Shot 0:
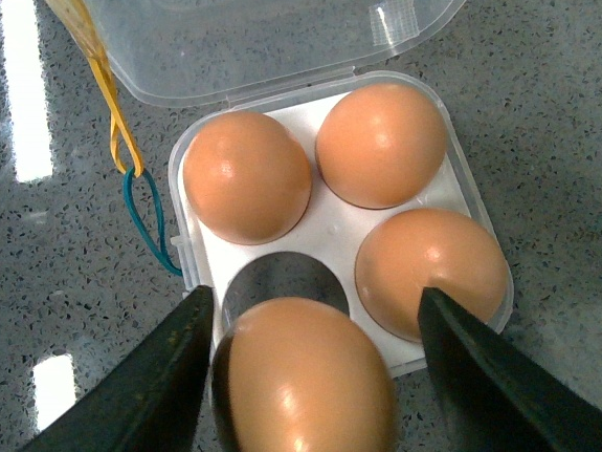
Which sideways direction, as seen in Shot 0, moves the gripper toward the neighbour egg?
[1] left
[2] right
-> [2]
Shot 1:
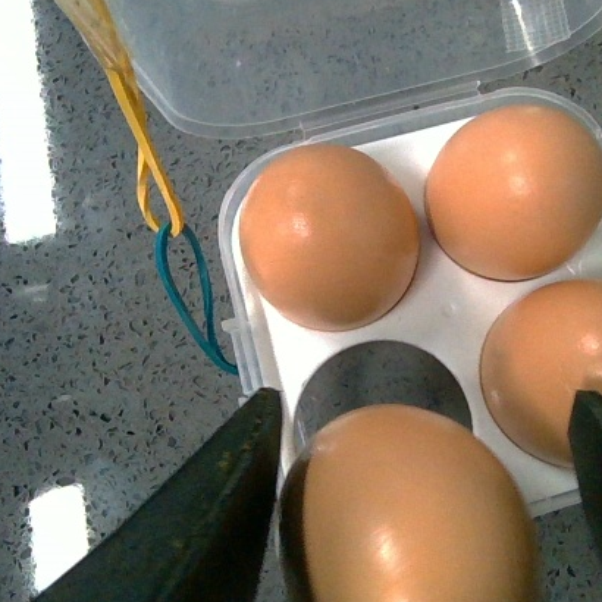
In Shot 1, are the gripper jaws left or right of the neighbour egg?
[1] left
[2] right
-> [1]
